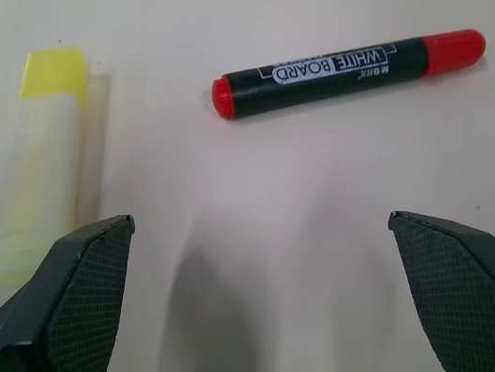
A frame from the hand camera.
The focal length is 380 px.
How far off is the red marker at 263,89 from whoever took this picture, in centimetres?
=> 15.1
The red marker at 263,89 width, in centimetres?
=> 1.7
